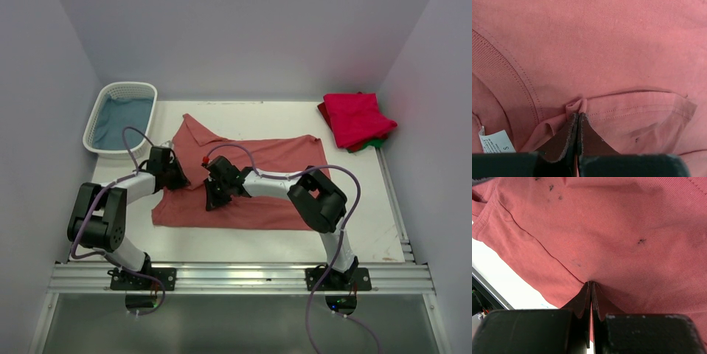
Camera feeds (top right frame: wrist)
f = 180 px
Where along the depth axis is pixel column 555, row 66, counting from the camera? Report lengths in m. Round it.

0.13

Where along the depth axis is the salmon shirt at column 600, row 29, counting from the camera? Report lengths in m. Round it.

0.14

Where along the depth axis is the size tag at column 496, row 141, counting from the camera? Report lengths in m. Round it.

0.11

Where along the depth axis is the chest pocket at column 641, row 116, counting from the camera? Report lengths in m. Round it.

0.19

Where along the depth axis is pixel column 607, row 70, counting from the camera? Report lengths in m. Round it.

0.16

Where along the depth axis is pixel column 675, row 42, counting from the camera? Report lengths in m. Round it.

0.19

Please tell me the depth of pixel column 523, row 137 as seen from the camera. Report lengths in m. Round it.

0.14

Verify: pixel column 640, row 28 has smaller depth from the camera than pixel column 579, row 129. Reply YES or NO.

NO.

